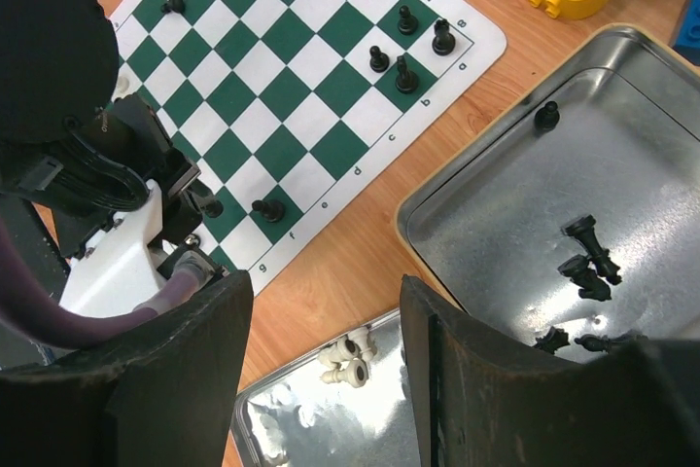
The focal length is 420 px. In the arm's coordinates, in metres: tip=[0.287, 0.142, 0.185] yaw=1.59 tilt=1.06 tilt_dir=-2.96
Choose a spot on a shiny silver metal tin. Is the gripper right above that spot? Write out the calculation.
Shiny silver metal tin: pixel (516, 224)
Going straight down, the gripper lands at: (396, 290)
Offset right in the picture ≈ 0.086 m
Offset up in the picture ≈ 0.044 m
Picture right, in the arm's axes = (cos(yaw), sin(yaw)) = (cos(1.59), sin(1.59)) = (-0.019, 1.000)
Picture up, in the arm's axes = (-sin(yaw), cos(yaw)) = (-1.000, -0.019)
Move = offset right * picture right + offset up * picture up = 0.086 * (-0.019, 1.000) + 0.044 * (-1.000, -0.019) = (-0.046, 0.085) m
Goal = tip + move = (0.287, 0.142) + (-0.046, 0.085) = (0.241, 0.227) m
Distance to move = sqrt((-0.046)^2 + 0.085^2) = 0.097 m
Lined up (within 0.02 m)? 0.097 >= 0.02, so no
